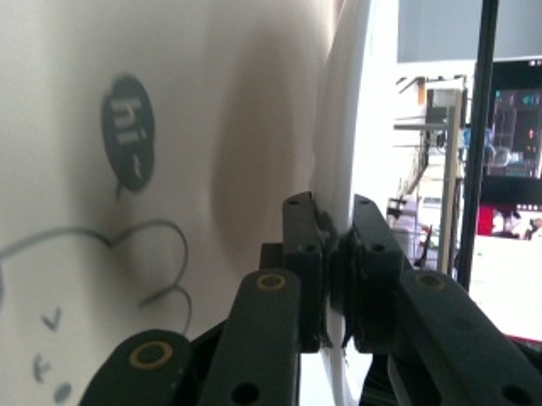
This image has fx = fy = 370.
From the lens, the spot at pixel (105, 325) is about 10.8 cm away.
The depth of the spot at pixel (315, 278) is 8.0 cm.
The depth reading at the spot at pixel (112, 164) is 10.4 cm.
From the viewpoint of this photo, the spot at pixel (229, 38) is 14.2 cm away.
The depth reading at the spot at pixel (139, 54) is 10.8 cm.
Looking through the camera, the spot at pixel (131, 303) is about 11.4 cm away.
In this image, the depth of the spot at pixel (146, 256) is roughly 11.8 cm.
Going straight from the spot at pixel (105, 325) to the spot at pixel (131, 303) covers 0.9 cm.
